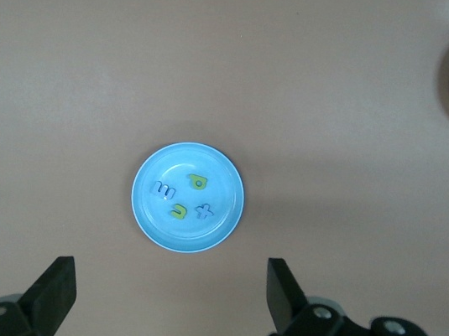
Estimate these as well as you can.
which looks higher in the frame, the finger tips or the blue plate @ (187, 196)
The blue plate @ (187, 196).
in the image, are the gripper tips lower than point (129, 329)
Nope.
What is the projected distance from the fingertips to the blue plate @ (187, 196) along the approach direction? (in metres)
0.432 metres.
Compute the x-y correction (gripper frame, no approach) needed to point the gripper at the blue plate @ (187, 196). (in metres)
0.002 metres to the right, 0.055 metres down.
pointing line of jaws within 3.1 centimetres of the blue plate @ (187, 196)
Nope
